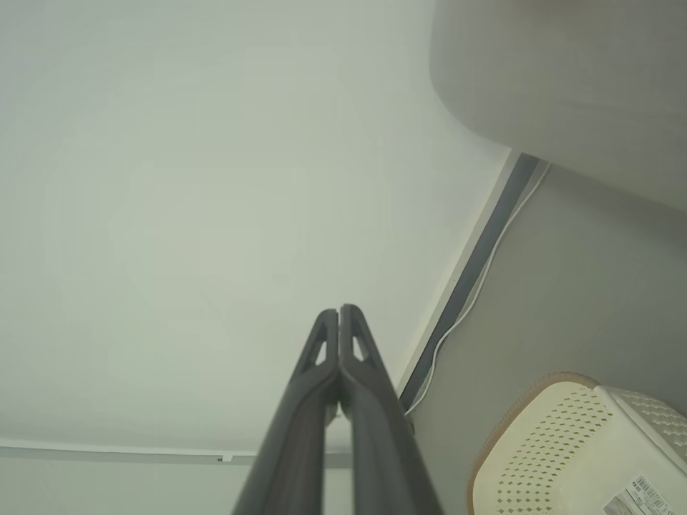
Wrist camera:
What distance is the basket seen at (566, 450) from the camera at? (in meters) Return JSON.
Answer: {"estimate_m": 0.472}
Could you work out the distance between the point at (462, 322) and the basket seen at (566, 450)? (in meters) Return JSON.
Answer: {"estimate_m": 0.391}
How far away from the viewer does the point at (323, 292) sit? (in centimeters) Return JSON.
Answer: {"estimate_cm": 77.4}
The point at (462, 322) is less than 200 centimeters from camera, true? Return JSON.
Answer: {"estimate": true}
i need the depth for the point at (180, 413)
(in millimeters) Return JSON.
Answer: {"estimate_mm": 832}
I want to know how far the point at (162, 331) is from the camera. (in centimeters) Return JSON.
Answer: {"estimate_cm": 73.2}
